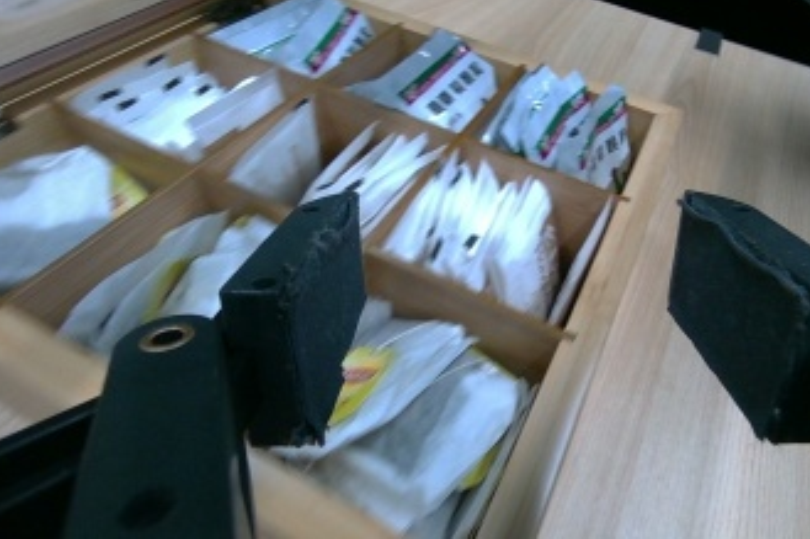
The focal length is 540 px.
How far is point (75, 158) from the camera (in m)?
0.192
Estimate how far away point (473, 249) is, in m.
0.184
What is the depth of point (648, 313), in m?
0.262
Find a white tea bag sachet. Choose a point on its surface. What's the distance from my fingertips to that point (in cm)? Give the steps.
Where the fingertips would meet: pixel (530, 253), depth ≈ 11.2 cm
White tea bag sachet: pixel (397, 471), depth ≈ 13.4 cm
Forward = object depth − fingertip depth = 13.4 − 11.2 = 2.2 cm
Right of the fingertips ≈ -3.1 cm
Down from the fingertips ≈ 5.5 cm
Total distance = √(forward² + right² + down²) = √(2.2² + (-3.1)² + 5.5²) = 6.7 cm
